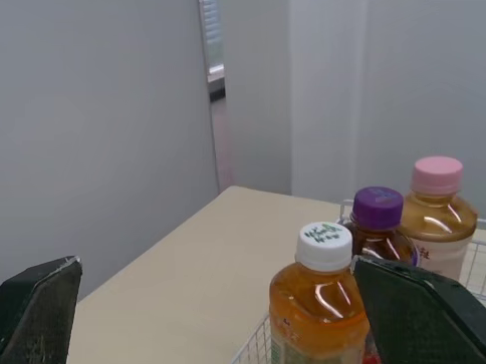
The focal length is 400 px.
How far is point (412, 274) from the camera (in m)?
0.080
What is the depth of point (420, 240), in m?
0.281
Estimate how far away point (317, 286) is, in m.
0.241
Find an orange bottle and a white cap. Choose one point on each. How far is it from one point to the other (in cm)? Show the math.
Orange bottle: pixel (319, 325), depth: about 23.1 cm
White cap: pixel (324, 245), depth: about 23.3 cm
Gap across the image: about 4.7 cm
Depth gap = 23.3 - 23.1 = 0.2 cm
Total distance = sqrt(gap across the image^2 + depth gap^2) = sqrt(4.7^2 + 0.2^2) = 4.7 cm
